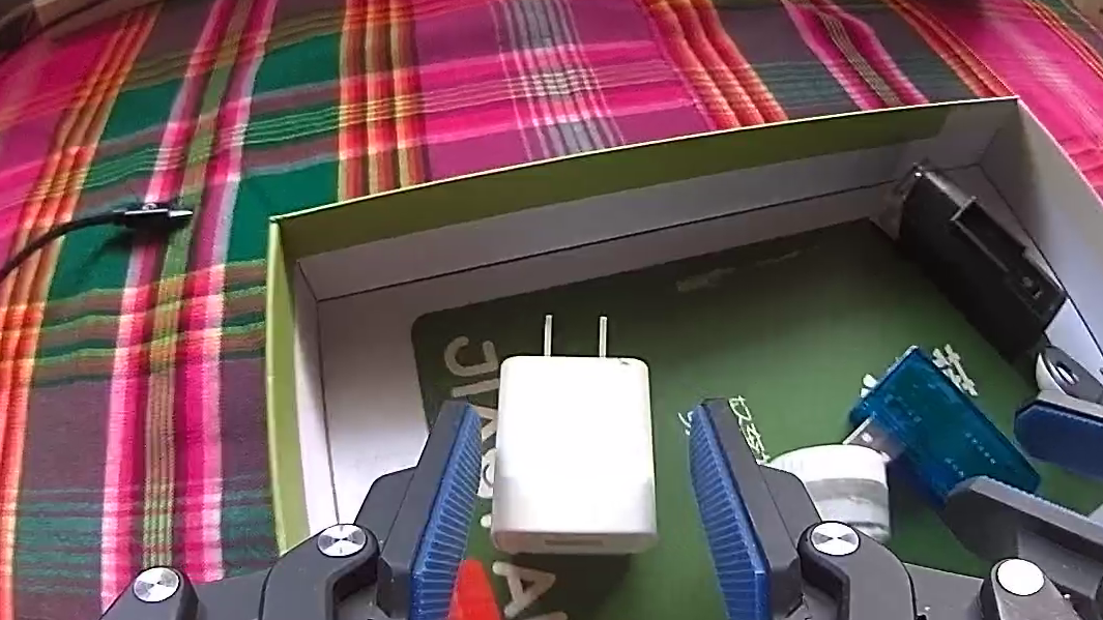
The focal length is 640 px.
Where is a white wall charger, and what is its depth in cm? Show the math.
Position in the image: (573, 420)
Edge pixels: (496, 435), (651, 435)
Apparent size = 651 - 496 = 155 px
Real size ≈ 3.2 cm
Distance = focal length * real size / apparent size = 640 * 3.2 / 155 = 13.2 cm
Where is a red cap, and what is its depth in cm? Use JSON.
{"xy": [475, 612], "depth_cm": 9.8}
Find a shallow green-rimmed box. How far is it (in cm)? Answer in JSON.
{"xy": [354, 271], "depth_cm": 15.8}
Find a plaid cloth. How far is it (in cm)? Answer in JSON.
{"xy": [584, 9], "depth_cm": 25.8}
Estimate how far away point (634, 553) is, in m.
0.126
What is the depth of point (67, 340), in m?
0.151
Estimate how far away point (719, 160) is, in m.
0.167
